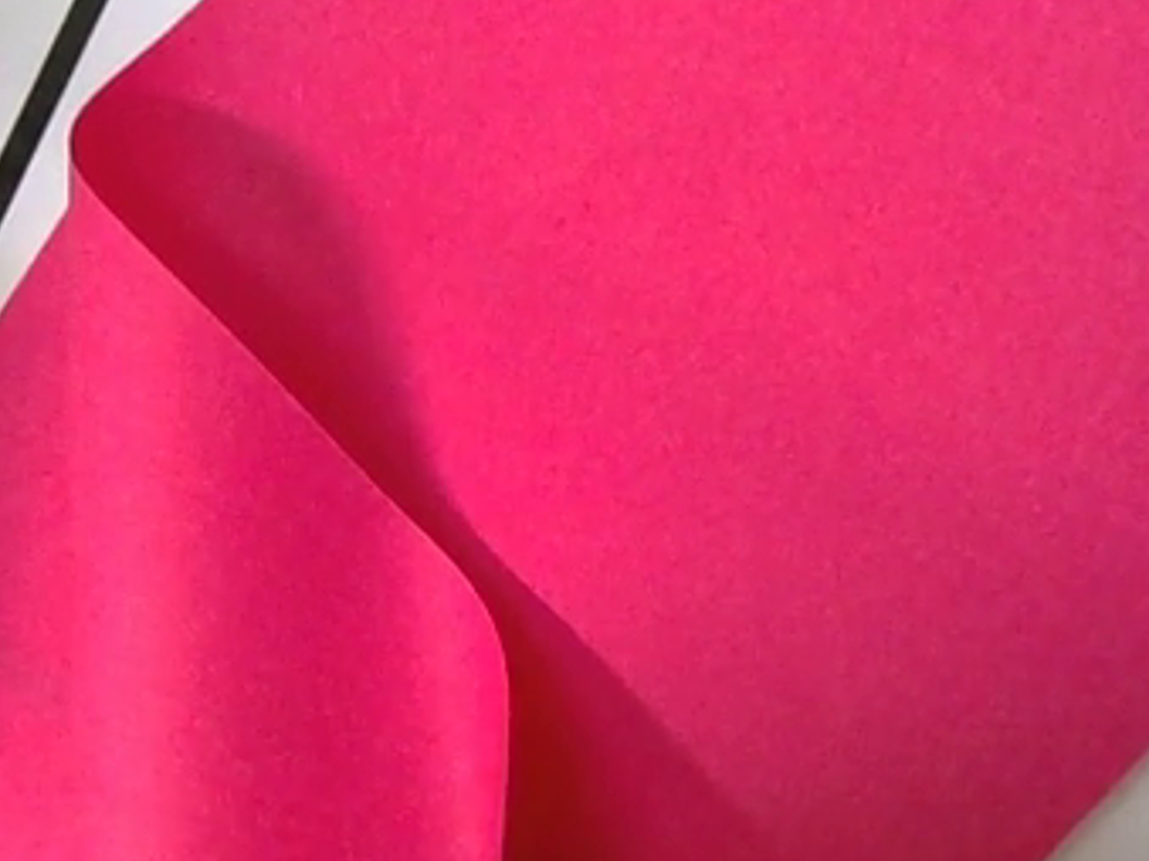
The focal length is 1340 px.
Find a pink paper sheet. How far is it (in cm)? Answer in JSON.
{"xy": [886, 177], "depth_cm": 9.2}
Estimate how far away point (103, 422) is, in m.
0.111
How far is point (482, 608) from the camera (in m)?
0.099
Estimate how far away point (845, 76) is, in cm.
9.4
